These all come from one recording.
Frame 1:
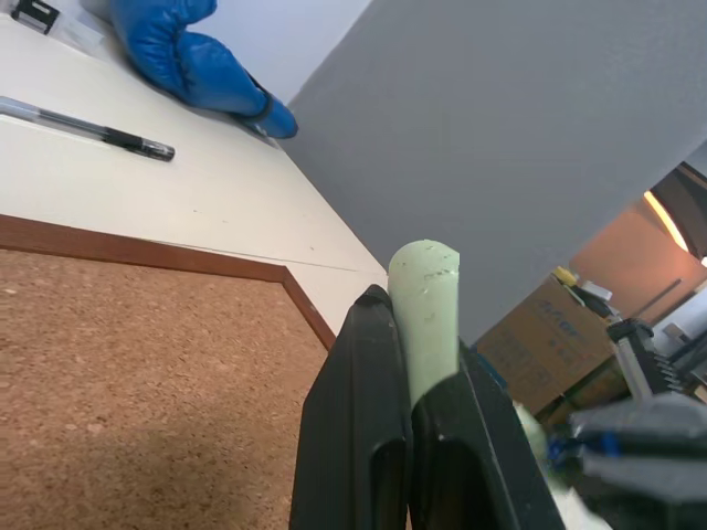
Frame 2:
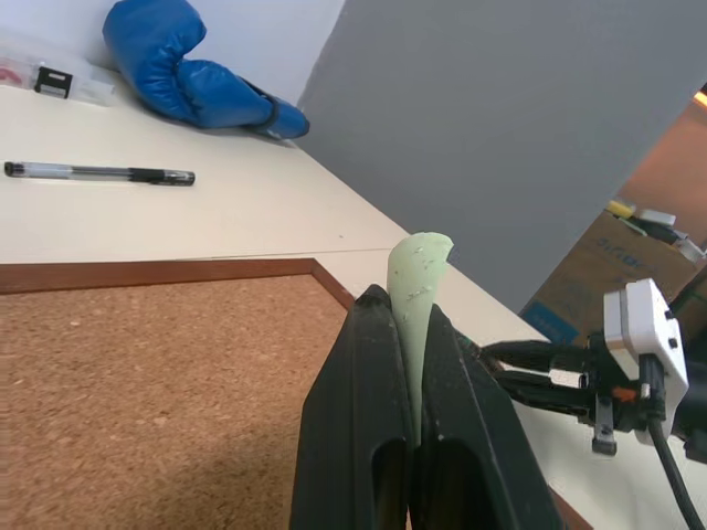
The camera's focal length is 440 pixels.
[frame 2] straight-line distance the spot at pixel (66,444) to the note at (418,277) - 13.3 cm
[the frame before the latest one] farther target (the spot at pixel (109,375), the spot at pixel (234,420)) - the spot at pixel (234,420)
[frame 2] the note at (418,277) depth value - 8.2 cm
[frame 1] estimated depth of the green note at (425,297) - 7.6 cm
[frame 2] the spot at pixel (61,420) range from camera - 14.4 cm
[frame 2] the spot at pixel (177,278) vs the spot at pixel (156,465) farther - the spot at pixel (177,278)
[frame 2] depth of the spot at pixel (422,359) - 7.1 cm
